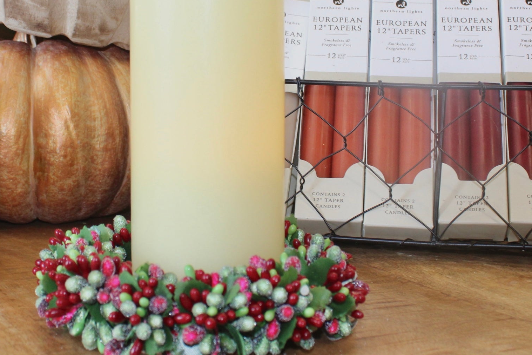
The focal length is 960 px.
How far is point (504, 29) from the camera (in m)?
0.789
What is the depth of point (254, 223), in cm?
61.6
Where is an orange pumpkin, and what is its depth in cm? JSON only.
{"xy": [59, 131], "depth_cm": 84.2}
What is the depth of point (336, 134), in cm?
80.0
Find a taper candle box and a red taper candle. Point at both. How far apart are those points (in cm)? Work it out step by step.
Taper candle box: pixel (467, 59), depth ≈ 78.5 cm
Red taper candle: pixel (384, 133), depth ≈ 78.8 cm
Difference in the image plane ≈ 9.1 cm
Depth difference = 78.8 − 78.5 = 0.3 cm
Total distance = √(difference in the image plane² + depth difference²) = √(9.1² + 0.3²) = 9.1 cm
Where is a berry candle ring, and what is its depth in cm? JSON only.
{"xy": [195, 297], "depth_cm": 57.4}
